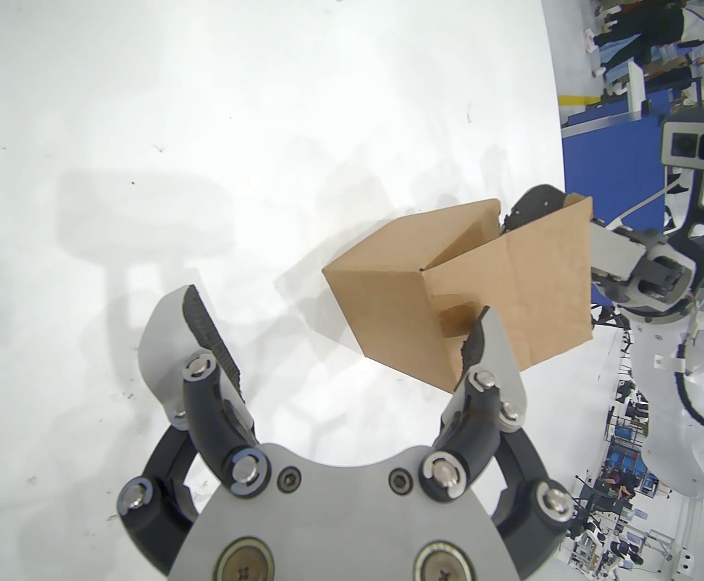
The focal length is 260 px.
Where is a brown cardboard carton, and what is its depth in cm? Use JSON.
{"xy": [411, 289], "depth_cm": 12.1}
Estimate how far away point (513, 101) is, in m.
0.306
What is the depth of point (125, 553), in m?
0.121
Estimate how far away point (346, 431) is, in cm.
20.2
